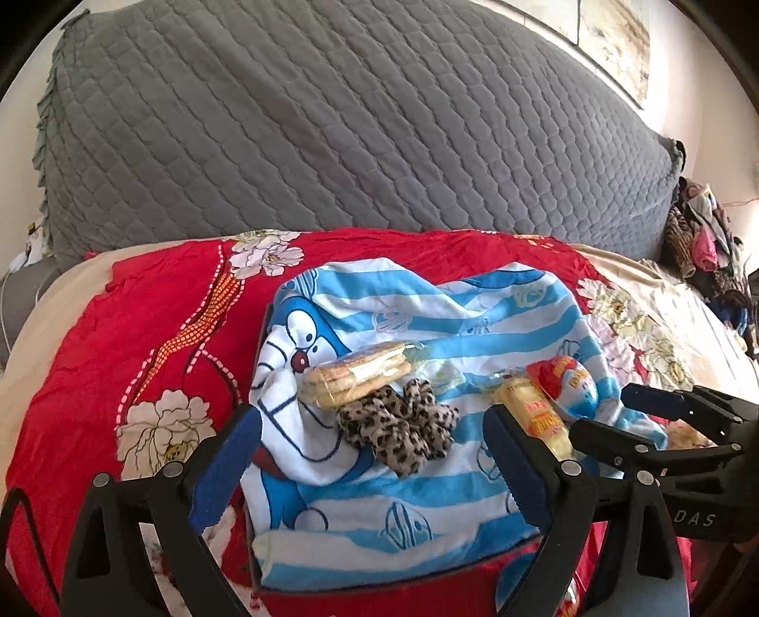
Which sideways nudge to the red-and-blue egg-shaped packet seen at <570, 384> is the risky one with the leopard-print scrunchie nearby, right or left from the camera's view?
left
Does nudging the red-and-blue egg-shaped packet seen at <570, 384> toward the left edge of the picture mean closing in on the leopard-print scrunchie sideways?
yes
